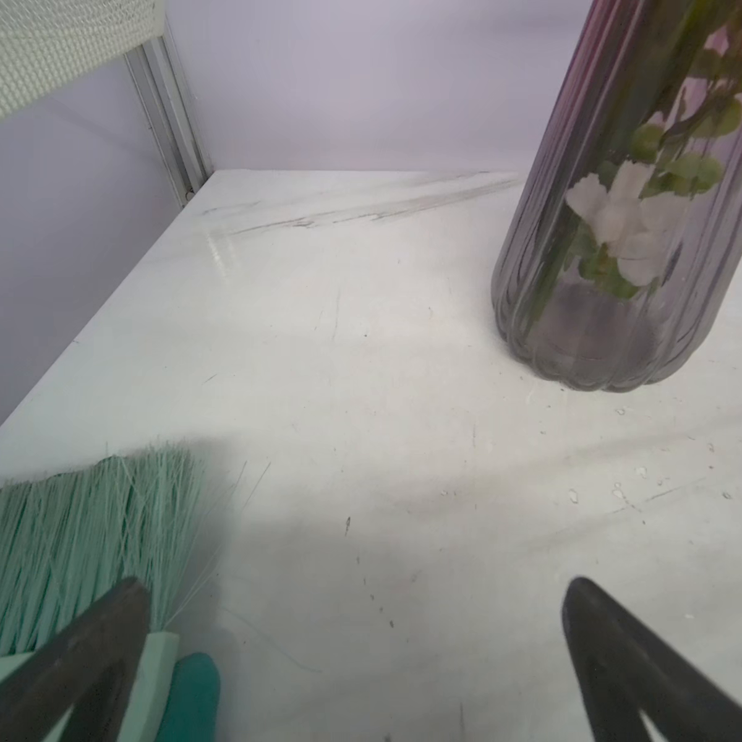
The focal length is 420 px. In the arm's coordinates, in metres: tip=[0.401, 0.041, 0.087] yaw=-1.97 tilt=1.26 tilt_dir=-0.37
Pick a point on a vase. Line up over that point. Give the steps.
Vase: pixel (689, 81)
Spot straight below the gripper: (378, 675)
Offset right in the picture ≈ 0.111 m
Offset up in the picture ≈ 0.118 m
Picture right, in the arm's axes = (cos(yaw), sin(yaw)) = (cos(-1.97), sin(-1.97)) = (-0.389, -0.921)
Picture up, in the arm's axes = (-sin(yaw), cos(yaw)) = (0.921, -0.389)
Move = offset right × picture right + offset up × picture up = 0.111 × (-0.389, -0.921) + 0.118 × (0.921, -0.389) = (0.065, -0.148) m
New position = tip + move = (0.401, 0.041) + (0.065, -0.148) = (0.466, -0.107) m
Distance to move = √(0.065² + (-0.148)²) = 0.162 m
Lined up before the move (within 0.02 m)? 0.162 ≥ 0.02, so no
